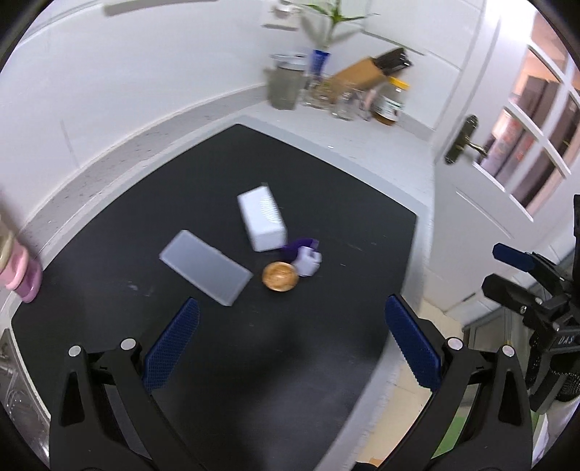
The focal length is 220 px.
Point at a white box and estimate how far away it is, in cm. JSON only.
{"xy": [262, 220], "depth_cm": 25.3}
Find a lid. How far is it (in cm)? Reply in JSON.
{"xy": [393, 80], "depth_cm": 53.7}
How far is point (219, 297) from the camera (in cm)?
22.8
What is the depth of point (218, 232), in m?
0.28
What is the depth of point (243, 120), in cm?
48.3
